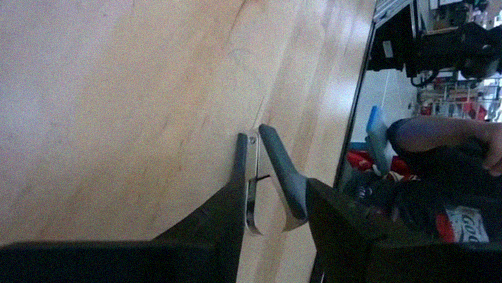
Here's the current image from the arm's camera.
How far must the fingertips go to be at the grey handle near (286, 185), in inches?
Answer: 0.3
